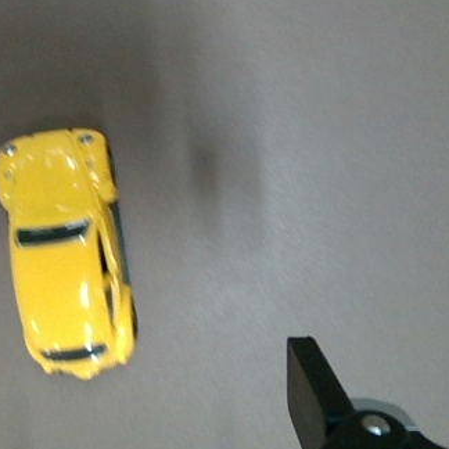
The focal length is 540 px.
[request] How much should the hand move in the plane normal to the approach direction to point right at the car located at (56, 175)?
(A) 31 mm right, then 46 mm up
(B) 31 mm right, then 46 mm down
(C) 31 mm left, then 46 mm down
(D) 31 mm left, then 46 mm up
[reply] D
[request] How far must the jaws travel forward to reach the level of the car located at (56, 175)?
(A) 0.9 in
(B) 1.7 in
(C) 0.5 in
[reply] B
